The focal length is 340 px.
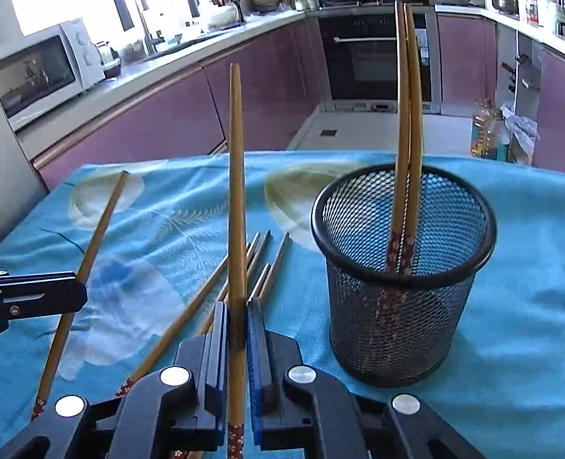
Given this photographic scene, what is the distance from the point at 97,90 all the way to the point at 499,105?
216.8 centimetres

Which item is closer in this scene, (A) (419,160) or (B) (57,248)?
(A) (419,160)

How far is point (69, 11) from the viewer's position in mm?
1175

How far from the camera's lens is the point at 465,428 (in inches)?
5.93

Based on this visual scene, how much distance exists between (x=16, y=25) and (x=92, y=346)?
1.352m

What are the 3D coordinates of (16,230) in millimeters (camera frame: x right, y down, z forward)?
(-422, 2, 417)

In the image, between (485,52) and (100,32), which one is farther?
(485,52)

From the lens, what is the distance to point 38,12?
1012 mm

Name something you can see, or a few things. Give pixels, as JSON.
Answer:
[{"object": "mesh cup", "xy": [402, 321]}]

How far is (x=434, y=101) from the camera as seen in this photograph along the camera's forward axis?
2.216m

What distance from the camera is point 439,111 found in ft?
7.381

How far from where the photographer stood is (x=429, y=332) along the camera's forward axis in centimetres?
15.2

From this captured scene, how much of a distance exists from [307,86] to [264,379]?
2.543 m

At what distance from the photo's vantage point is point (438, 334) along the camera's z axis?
156mm

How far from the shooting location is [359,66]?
2.262 metres

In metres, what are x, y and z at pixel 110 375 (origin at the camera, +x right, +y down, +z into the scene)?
(-0.128, 0.113, 0.216)

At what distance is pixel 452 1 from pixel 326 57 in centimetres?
109.8

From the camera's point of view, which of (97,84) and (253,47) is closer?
(97,84)
